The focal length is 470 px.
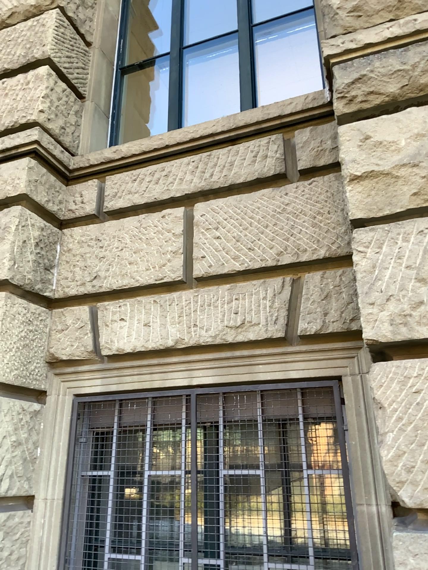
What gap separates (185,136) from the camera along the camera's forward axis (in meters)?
2.75

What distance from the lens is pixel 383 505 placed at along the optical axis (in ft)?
5.63

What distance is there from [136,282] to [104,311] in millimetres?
234

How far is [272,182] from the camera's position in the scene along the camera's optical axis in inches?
98.4

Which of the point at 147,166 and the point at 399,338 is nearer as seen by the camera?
the point at 399,338

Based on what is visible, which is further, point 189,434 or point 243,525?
point 189,434

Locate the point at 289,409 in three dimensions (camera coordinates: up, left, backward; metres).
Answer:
(-0.61, -0.36, -2.22)

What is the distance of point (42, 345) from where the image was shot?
2.49 metres

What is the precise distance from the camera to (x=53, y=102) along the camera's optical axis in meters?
2.98

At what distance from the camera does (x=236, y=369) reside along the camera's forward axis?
7.31ft

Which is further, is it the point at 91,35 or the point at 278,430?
the point at 91,35

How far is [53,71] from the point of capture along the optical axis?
119 inches

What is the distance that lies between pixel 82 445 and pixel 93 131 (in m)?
2.09

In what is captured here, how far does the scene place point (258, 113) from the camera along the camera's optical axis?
2607 millimetres

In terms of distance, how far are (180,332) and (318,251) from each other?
2.52ft

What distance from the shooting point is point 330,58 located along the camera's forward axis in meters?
2.20

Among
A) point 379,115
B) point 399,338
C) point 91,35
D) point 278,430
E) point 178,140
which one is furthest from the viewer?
point 91,35

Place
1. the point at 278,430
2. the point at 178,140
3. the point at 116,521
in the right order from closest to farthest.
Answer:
the point at 278,430 → the point at 116,521 → the point at 178,140

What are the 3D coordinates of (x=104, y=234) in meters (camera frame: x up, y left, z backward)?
(0.26, 0.62, -2.71)

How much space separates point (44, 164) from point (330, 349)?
1.98 metres

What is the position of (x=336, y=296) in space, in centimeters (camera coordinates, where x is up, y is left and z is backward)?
(-8, -55, -209)

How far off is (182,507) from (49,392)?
93 cm

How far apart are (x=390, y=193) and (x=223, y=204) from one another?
936 millimetres
